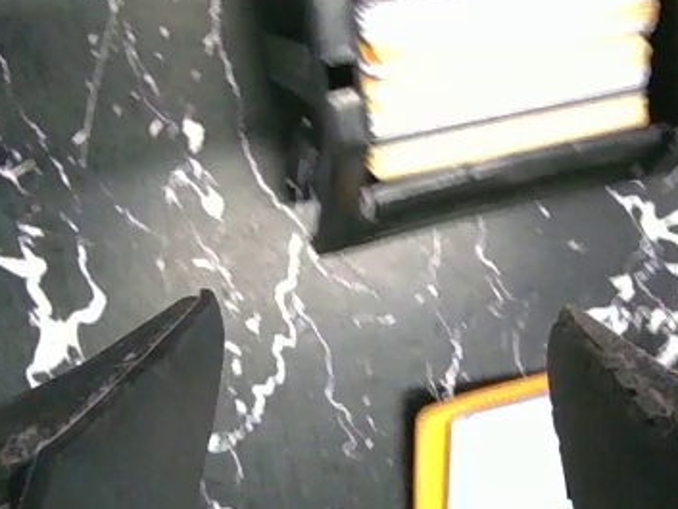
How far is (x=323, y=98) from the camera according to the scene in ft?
0.58

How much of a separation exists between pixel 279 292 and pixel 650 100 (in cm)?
13.0

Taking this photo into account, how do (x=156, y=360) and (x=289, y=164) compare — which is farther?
(x=289, y=164)

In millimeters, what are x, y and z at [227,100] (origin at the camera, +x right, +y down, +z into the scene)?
(-33, -46, 248)

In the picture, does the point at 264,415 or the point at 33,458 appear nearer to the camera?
the point at 33,458

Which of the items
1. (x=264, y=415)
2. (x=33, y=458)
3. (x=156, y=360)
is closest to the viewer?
(x=33, y=458)

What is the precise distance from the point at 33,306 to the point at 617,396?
0.645 ft

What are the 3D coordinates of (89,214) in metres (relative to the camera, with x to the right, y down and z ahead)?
(-0.073, -0.012, 0.249)

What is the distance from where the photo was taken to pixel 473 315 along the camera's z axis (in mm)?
290

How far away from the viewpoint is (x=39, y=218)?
0.25 meters

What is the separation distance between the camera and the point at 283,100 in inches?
9.93

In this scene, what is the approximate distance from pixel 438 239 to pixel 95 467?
0.20m

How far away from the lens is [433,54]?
213 millimetres

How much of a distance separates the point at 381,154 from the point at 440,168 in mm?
17

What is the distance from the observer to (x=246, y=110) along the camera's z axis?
0.25 m

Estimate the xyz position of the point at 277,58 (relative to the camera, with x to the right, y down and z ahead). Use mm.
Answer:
(-16, -53, 223)

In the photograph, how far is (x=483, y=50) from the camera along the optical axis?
21.6 centimetres

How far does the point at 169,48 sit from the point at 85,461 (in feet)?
0.57

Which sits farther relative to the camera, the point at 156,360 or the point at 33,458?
the point at 156,360

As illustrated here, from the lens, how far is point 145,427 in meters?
0.11

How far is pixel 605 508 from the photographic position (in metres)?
0.11

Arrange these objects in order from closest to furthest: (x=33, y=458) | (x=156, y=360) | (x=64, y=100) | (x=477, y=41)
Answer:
(x=33, y=458) < (x=156, y=360) < (x=477, y=41) < (x=64, y=100)

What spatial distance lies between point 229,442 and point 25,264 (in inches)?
3.46
